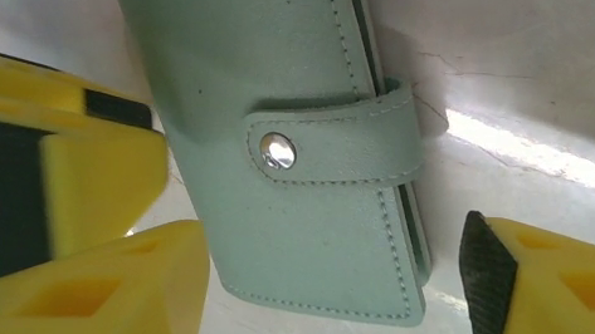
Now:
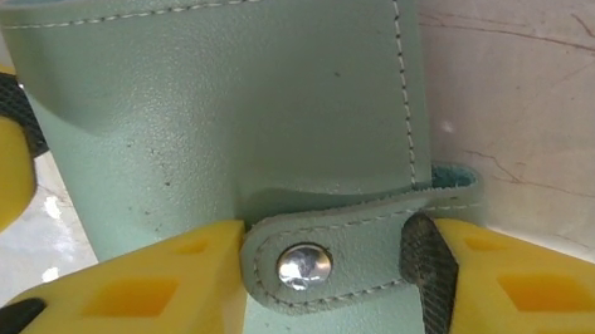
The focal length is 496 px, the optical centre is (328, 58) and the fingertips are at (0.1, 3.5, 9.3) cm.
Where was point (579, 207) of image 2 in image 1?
[508, 88]
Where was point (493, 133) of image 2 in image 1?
[436, 35]
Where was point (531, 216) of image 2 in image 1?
[475, 101]
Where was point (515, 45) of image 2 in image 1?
out of view
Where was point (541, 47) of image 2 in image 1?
out of view
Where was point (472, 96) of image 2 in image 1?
[416, 5]
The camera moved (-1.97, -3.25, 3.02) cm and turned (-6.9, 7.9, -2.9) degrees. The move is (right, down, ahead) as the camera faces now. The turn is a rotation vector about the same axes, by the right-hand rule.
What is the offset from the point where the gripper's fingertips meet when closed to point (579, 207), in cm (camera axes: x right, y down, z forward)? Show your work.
Match in image 1: (508, 88)
Lens distortion: small
With the camera's turn undone = (508, 88) rotated by (6.9, -7.9, 2.9) degrees = (433, 35)
Parallax in y = 35 - 207 = -172 px
Pixels from centre = 35 - 58 = -23 px
Depth = (focal length * move down - pixels from centre * move ahead) / parallax = (496 * (-3.25) - (-23) * 3.02) / (-172) = (-1612 - (-69.46)) / (-172) = -1542.54 / (-172) = 9.0 cm
Right of the camera = (x - centre x) * depth / focal length = (579 - 328) * 9.0 / 496 = 4.6 cm
Down from the camera = (y - centre y) * depth / focal length = (207 - 58) * 9.0 / 496 = 2.7 cm
From the fingertips = (right, down, depth) - fingertips = (4.6, 2.7, 9.0) - (0.1, 3.5, 9.3) = (4.5, -0.8, -0.3) cm
Would the fingertips close on that exact spot? maybe
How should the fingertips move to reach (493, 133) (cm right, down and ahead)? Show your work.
Match in image 1: (436, 35)
Lens distortion: small
With the camera's turn undone = (436, 35) rotated by (6.9, -7.9, 2.9) degrees = (369, -21)
Parallax in y = -21 - 133 = -154 px
Pixels from centre = -21 - 58 = -79 px
Depth = (focal length * move down - pixels from centre * move ahead) / parallax = (496 * (-3.25) - (-79) * 3.02) / (-154) = (-1612 - (-238.58)) / (-154) = -1373.42 / (-154) = 8.9 cm
Right of the camera = (x - centre x) * depth / focal length = (493 - 328) * 8.9 / 496 = 3.0 cm
Down from the camera = (y - centre y) * depth / focal length = (133 - 58) * 8.9 / 496 = 1.3 cm
From the fingertips = (right, down, depth) - fingertips = (3.0, 1.3, 8.9) - (0.1, 3.5, 9.3) = (2.9, -2.2, -0.4) cm
Would the fingertips close on that exact spot? no
